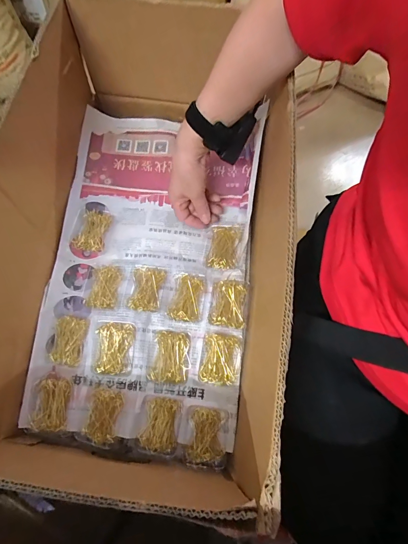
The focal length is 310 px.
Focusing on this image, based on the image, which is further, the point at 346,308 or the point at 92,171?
the point at 92,171

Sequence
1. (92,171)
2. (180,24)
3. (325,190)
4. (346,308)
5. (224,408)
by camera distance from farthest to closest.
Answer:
1. (325,190)
2. (92,171)
3. (180,24)
4. (224,408)
5. (346,308)

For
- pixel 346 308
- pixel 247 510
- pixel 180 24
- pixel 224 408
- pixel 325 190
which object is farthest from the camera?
pixel 325 190

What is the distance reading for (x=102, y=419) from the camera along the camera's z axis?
40.8 cm

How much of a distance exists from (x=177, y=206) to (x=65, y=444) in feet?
1.290

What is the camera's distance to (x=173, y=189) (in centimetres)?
47.4

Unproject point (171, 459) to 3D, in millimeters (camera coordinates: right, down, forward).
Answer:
(-45, 261, 403)

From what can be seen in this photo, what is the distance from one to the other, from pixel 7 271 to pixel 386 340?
1.481 ft

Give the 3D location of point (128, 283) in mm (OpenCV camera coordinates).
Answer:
(-122, 20, 488)

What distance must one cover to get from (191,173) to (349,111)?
121.3cm

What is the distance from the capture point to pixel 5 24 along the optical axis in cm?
122.8

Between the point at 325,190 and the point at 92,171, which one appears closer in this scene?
the point at 92,171

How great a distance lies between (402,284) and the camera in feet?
0.738

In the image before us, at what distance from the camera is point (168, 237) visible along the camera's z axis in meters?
0.527

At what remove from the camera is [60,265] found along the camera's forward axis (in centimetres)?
50.1

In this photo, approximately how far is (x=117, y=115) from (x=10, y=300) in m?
0.426

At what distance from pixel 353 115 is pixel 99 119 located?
3.838ft

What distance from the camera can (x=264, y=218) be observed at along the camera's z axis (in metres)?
0.494

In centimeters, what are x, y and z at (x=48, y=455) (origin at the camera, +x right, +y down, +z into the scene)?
(-20.3, 24.1, 37.1)

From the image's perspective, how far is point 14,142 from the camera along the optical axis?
15.16 inches

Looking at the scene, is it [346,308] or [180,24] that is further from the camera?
[180,24]

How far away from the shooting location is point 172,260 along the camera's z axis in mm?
510

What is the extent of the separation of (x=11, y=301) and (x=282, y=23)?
45.2 centimetres
